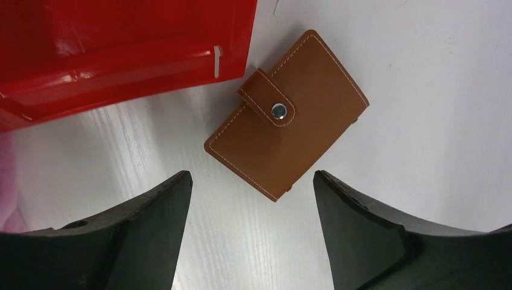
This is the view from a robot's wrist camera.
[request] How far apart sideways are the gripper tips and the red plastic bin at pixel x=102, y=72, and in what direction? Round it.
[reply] left: 7 cm
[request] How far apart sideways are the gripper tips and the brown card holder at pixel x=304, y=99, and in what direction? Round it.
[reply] right: 4 cm
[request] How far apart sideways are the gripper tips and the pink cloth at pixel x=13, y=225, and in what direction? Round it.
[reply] left: 14 cm
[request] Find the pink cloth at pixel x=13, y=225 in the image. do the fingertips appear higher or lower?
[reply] higher
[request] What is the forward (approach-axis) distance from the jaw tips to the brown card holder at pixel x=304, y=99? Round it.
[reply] 6 cm
